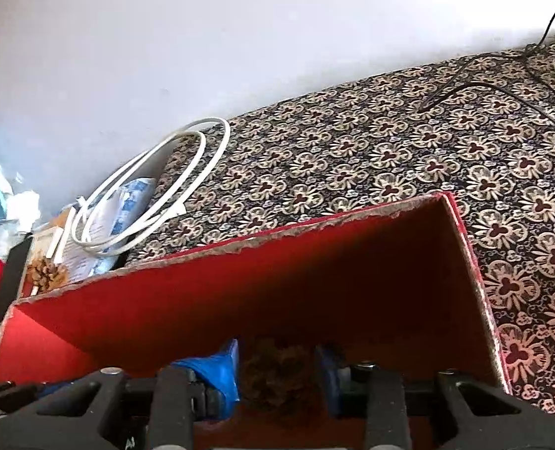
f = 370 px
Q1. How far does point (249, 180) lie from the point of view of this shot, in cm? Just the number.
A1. 41.8

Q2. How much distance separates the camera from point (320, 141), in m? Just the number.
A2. 0.411

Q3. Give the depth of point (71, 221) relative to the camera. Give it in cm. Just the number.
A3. 58.3

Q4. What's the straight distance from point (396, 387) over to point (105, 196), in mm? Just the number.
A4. 589

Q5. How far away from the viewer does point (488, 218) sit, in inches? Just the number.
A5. 10.1

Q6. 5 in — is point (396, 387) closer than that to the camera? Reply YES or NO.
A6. YES.

